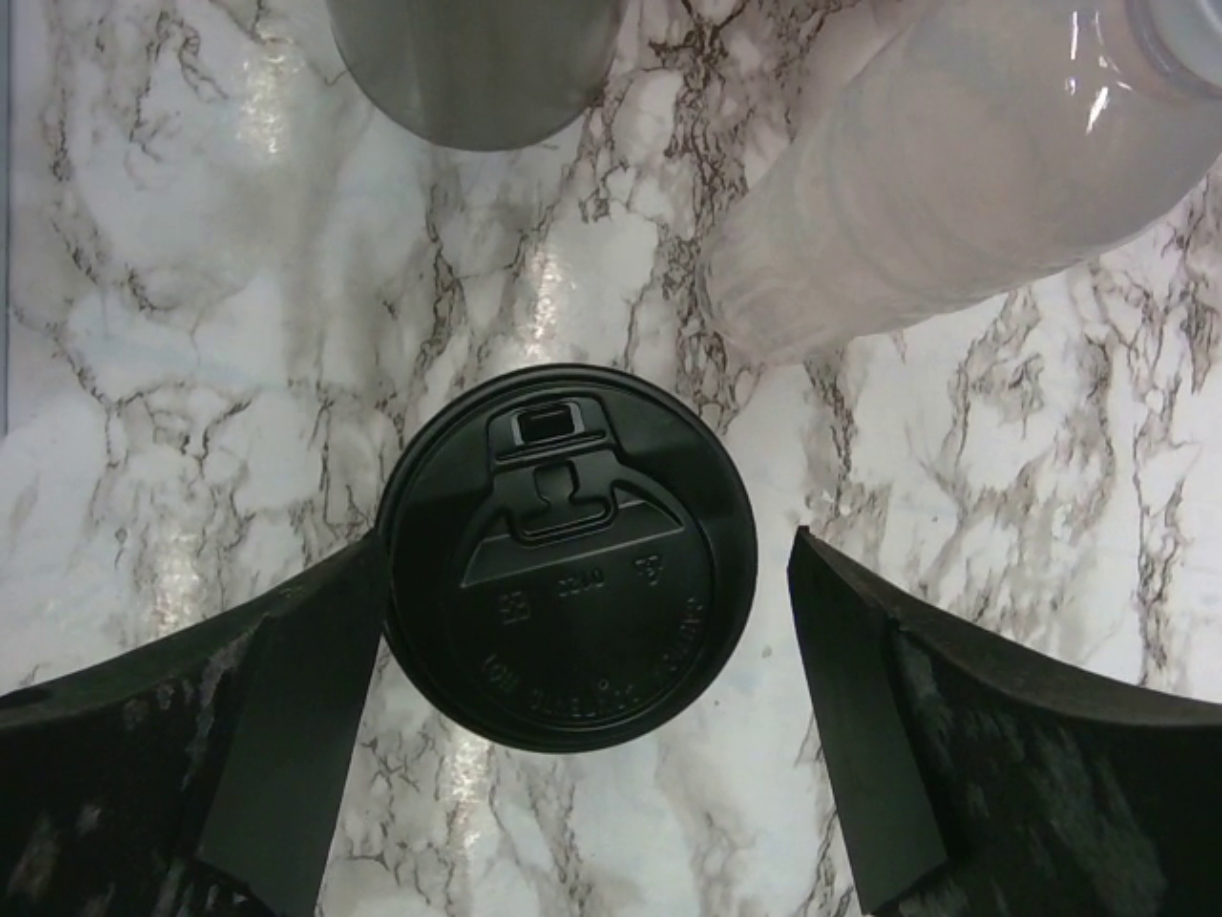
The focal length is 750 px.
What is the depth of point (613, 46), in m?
0.274
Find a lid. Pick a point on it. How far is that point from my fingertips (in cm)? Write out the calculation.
Where the fingertips would meet: at (585, 561), depth ≈ 14.9 cm
Lid: at (566, 526), depth ≈ 16.6 cm
Forward = object depth - fingertip depth = 16.6 - 14.9 = 1.7 cm
Right of the fingertips ≈ -0.5 cm
Down from the fingertips ≈ -0.6 cm
Distance = sqrt(forward^2 + right^2 + down^2) = sqrt(1.7^2 + (-0.5)^2 + (-0.6)^2) = 1.9 cm
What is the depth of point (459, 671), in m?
0.161
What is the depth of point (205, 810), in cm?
8.6
